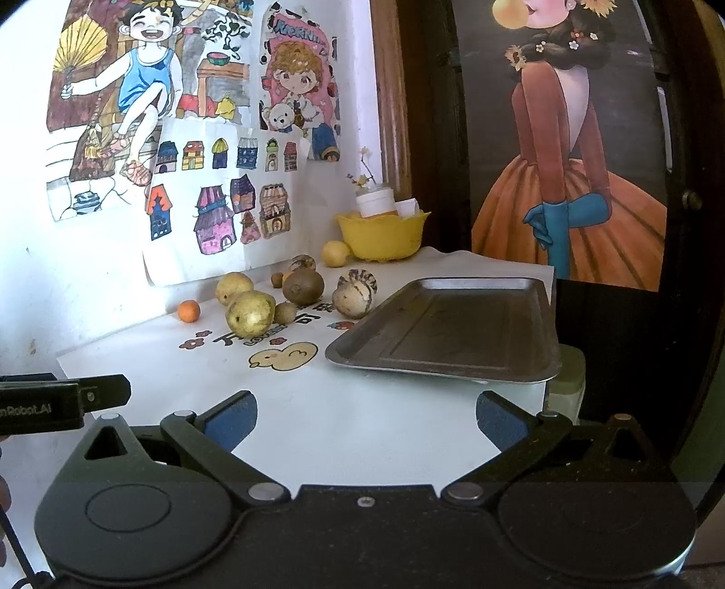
- camera proximity the empty metal tray near column 458, row 330 vs the yellow bowl near column 380, row 234: The empty metal tray
- the brown kiwi near column 303, row 286 vs pixel column 401, row 410 nearer camera: Pixel column 401, row 410
- greater camera distance (the yellow pear near column 250, row 314, pixel column 247, row 44): Pixel column 247, row 44
- depth of pixel column 184, row 72: 38.3 cm
- range the empty metal tray near column 458, row 330 to the yellow pear near column 250, row 314: 22.4 cm
